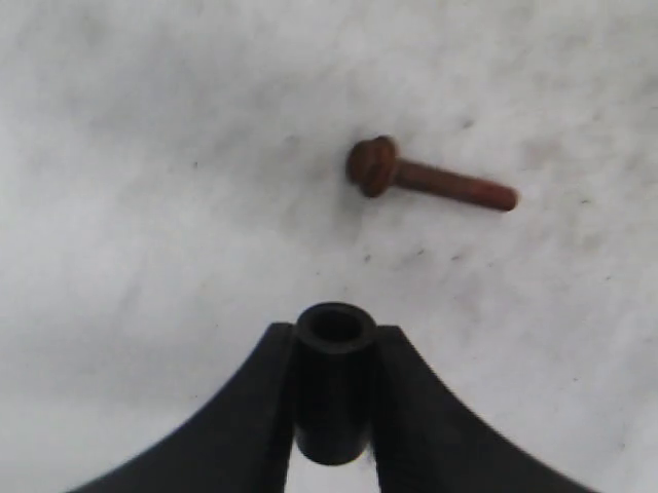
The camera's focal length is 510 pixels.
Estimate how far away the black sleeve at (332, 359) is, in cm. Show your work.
Physical size: about 3.6 cm
Edges: (325, 464), (337, 303)
Size in the image = sqrt((337 - 325)^2 + (464 - 303)^2) = 161 px
Distance from the camera = focal length * physical size / size in the image = 510 * 3.6 / 161 = 11.4 cm
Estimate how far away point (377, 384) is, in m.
0.103
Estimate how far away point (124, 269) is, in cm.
14.9
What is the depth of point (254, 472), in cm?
6.2
